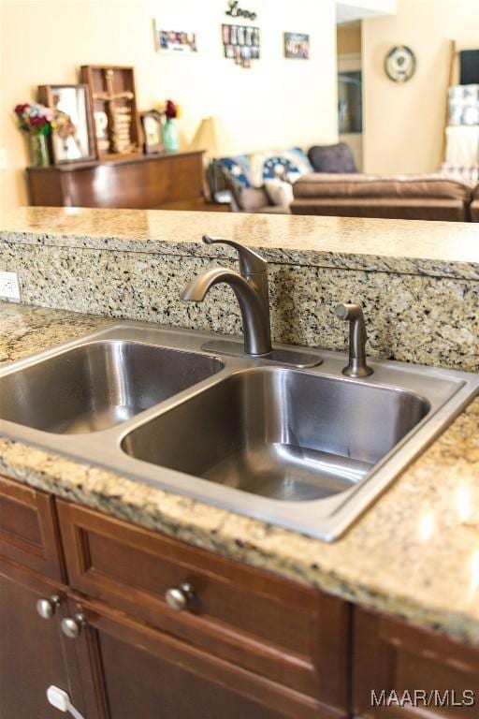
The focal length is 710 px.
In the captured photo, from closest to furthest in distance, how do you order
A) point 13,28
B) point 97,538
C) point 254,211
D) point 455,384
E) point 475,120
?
1. point 97,538
2. point 455,384
3. point 13,28
4. point 254,211
5. point 475,120

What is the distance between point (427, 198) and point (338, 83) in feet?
22.6

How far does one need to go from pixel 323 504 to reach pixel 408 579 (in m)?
0.16

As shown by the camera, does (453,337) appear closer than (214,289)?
Yes

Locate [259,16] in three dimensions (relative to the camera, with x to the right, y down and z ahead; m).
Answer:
(0.18, -3.11, 6.45)

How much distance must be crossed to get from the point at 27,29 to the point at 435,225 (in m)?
3.74

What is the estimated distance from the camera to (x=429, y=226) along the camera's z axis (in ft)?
5.07

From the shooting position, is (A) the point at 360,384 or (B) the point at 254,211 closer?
(A) the point at 360,384

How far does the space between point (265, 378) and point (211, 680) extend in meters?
0.56

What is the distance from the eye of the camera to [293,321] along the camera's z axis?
1432mm

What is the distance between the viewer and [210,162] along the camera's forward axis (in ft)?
19.5

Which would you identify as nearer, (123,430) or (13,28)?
(123,430)

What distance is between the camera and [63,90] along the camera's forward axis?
452 centimetres

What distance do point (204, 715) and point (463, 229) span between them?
3.43ft

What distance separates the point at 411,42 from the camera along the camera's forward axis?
833 centimetres

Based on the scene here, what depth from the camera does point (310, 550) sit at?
2.57 feet

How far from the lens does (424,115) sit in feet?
27.9

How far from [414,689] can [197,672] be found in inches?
12.6

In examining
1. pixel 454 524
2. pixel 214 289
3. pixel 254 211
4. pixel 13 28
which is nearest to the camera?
pixel 454 524

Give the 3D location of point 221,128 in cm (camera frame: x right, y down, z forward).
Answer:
(-15, -190, 586)

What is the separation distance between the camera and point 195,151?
552cm

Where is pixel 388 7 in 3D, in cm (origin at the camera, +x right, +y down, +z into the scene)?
(170, -401, 811)

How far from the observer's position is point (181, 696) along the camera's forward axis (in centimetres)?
102
